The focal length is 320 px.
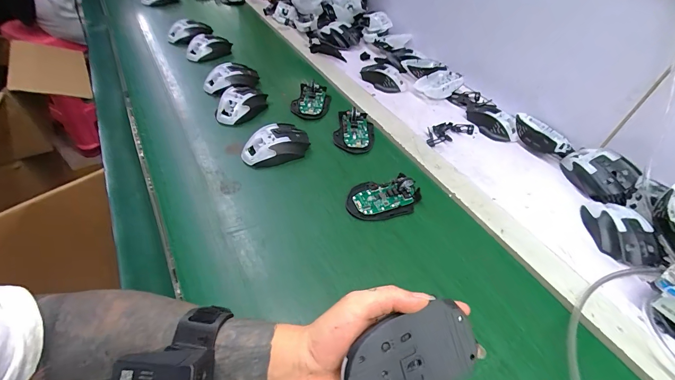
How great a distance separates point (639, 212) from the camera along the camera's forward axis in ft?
1.60

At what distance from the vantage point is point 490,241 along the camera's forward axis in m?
0.45

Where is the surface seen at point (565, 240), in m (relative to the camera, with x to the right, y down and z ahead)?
(0.334, 0.073, 0.465)

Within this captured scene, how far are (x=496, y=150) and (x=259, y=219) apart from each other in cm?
45.5

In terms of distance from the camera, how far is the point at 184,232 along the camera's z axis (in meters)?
0.44

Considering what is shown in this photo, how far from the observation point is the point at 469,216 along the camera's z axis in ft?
1.60

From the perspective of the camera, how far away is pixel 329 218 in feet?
1.53

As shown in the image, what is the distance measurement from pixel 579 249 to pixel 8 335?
0.63 metres

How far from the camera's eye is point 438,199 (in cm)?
50.3

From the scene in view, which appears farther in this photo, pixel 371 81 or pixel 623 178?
pixel 371 81

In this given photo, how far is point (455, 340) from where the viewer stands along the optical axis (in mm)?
256

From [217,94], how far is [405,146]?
38.9 centimetres

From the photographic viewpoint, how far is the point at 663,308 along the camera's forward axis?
370mm

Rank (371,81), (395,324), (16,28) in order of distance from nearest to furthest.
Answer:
(395,324) < (371,81) < (16,28)

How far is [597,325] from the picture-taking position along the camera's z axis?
1.227 ft

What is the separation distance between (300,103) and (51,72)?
1.08m

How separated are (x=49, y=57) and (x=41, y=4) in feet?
0.75

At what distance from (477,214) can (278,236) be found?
0.30 meters

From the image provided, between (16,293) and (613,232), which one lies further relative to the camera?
(613,232)

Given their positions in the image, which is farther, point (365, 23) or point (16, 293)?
point (365, 23)

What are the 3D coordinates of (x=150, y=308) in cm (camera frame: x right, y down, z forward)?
(-16.4, 10.4, 28.0)

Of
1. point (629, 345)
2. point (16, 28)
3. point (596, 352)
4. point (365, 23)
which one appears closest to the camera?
point (629, 345)

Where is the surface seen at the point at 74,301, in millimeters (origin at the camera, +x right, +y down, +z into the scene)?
(-226, 95, 273)
